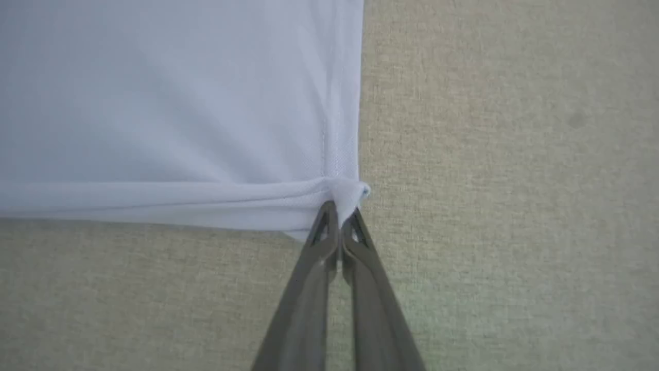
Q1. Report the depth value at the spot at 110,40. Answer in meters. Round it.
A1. Roughly 0.14 meters

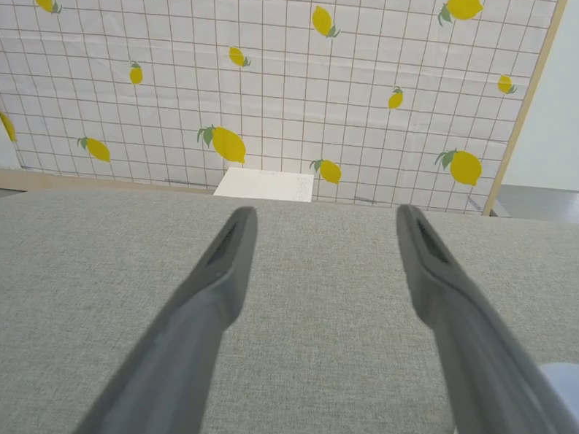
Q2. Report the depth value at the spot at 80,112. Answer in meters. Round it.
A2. Roughly 0.90 meters

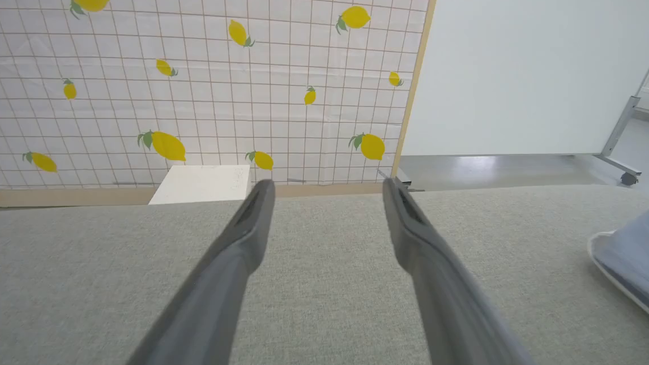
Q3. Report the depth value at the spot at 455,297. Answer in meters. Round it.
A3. Roughly 0.07 meters

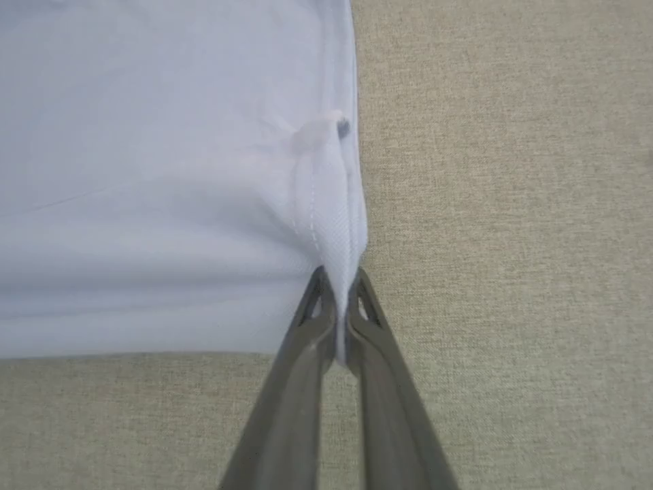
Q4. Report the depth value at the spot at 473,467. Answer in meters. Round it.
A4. Roughly 0.13 meters

